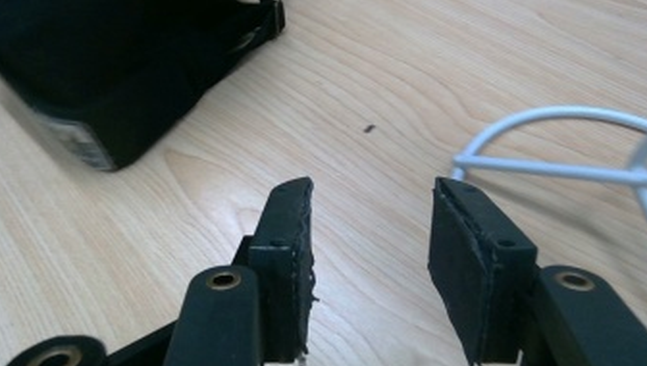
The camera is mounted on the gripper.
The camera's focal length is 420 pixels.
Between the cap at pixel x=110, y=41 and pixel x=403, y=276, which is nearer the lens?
pixel x=403, y=276
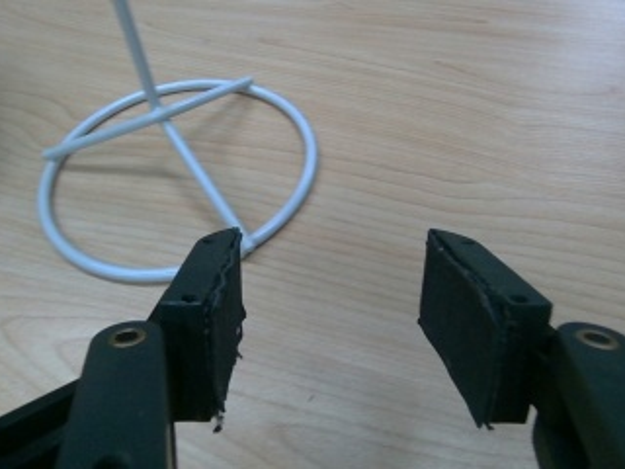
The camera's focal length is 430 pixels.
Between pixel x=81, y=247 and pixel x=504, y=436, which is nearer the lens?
pixel x=504, y=436
